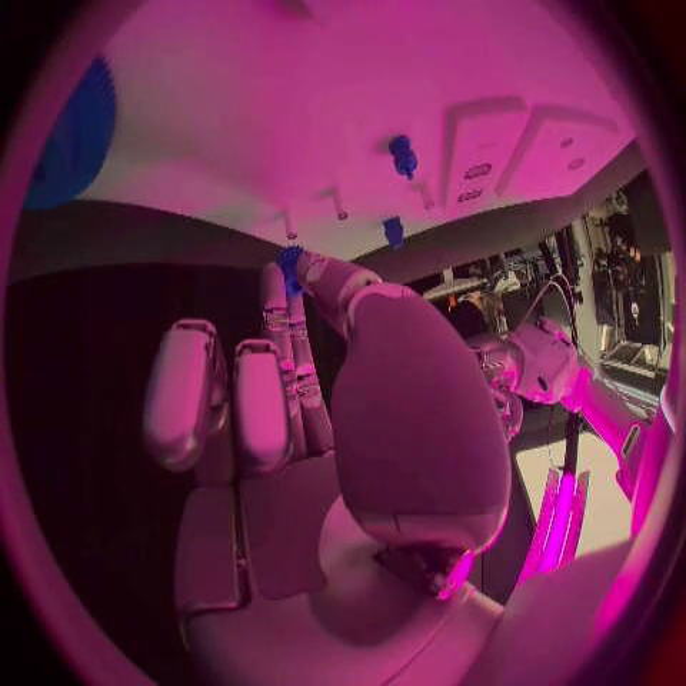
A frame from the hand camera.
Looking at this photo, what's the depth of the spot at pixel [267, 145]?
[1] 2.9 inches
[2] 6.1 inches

1

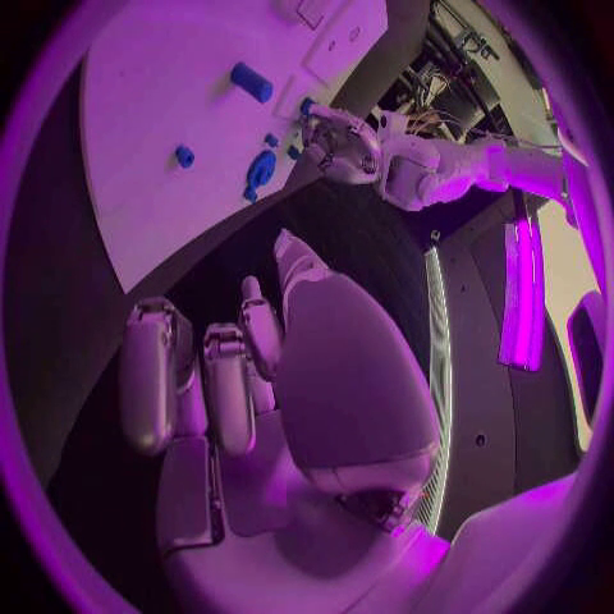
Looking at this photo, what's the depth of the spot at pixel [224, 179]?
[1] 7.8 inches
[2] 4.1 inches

1

